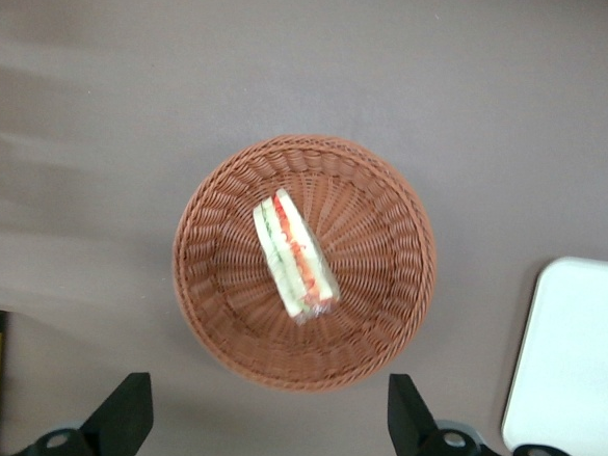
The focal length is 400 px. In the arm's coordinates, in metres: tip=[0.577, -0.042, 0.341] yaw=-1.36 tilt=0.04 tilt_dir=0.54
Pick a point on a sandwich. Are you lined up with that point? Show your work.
Sandwich: at (295, 256)
Going straight down, the gripper lands at: (292, 275)
Offset right in the picture ≈ 0.003 m
Offset up in the picture ≈ 0.018 m
Picture right, in the arm's axes = (cos(yaw), sin(yaw)) = (cos(-1.36), sin(-1.36)) = (0.209, -0.978)
Picture up, in the arm's axes = (-sin(yaw), cos(yaw)) = (0.978, 0.209)
Move = offset right × picture right + offset up × picture up = 0.003 × (0.209, -0.978) + 0.018 × (0.978, 0.209) = (0.018, 0.001) m
Target = tip + move = (0.577, -0.042) + (0.018, 0.001) = (0.595, -0.041) m
Distance to move = √(0.018² + 0.001²) = 0.018 m
Lined up (within 0.02 m)? 0.018 < 0.02, so yes
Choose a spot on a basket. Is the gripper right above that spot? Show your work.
Basket: at (384, 306)
Going straight down, the gripper lands at: (292, 275)
Offset right in the picture ≈ 0.107 m
Offset up in the picture ≈ -0.059 m
Picture right, in the arm's axes = (cos(yaw), sin(yaw)) = (cos(-1.36), sin(-1.36)) = (0.209, -0.978)
Picture up, in the arm's axes = (-sin(yaw), cos(yaw)) = (0.978, 0.209)
Move = offset right × picture right + offset up × picture up = 0.107 × (0.209, -0.978) + (-0.059) × (0.978, 0.209) = (-0.035, -0.117) m
Target = tip + move = (0.577, -0.042) + (-0.035, -0.117) = (0.542, -0.159) m
Distance to move = √((-0.035)² + (-0.117)²) = 0.122 m
Lined up (within 0.02 m)? 0.122 ≥ 0.02, so no
